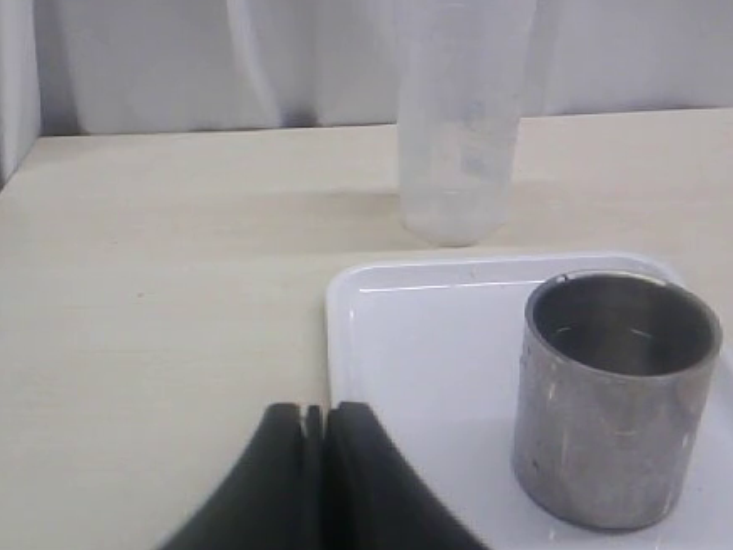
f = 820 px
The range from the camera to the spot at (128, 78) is 64.7 centimetres.
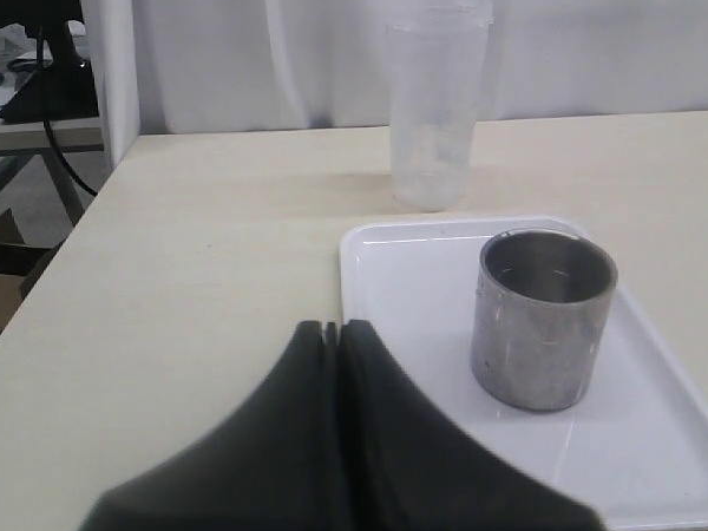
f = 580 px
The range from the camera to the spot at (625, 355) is 37.0 centimetres.
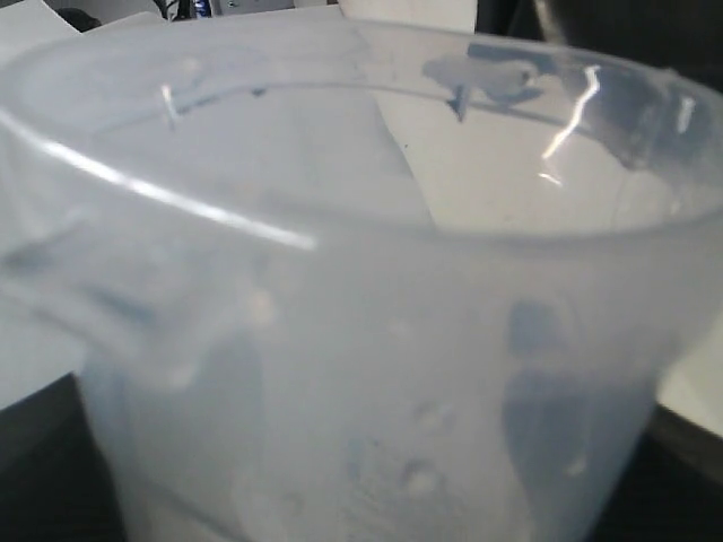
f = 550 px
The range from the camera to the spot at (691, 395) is 21.5 centimetres.
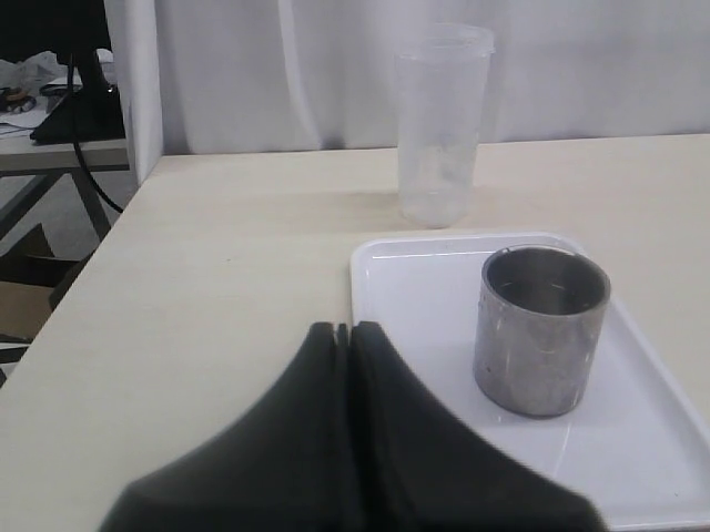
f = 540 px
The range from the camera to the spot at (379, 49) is 60.9 centimetres.
